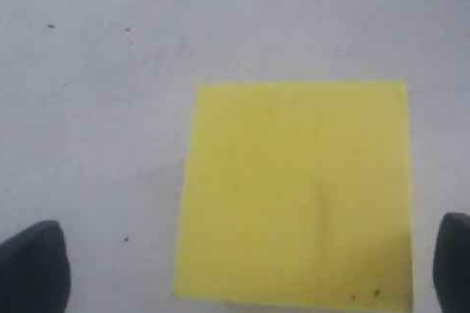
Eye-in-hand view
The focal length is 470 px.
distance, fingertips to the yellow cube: 0.019 m
